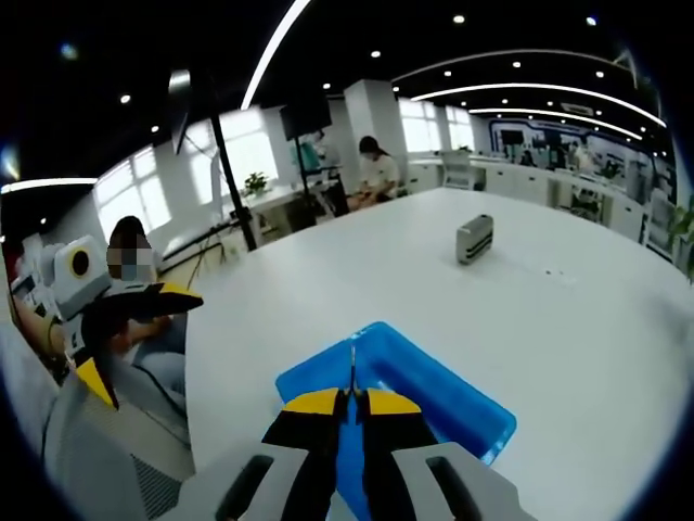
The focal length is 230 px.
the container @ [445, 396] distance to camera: 164 mm.
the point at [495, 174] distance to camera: 1990 mm.
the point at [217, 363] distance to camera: 278 mm.
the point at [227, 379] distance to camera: 251 mm.
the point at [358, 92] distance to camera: 3062 mm.
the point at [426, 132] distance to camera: 4598 mm.
